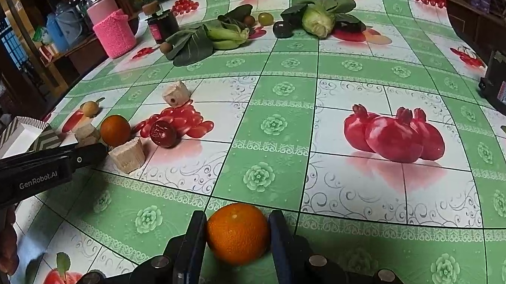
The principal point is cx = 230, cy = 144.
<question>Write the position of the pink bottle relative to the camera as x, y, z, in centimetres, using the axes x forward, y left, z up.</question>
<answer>(35.0, 28.2, 33.4)</answer>
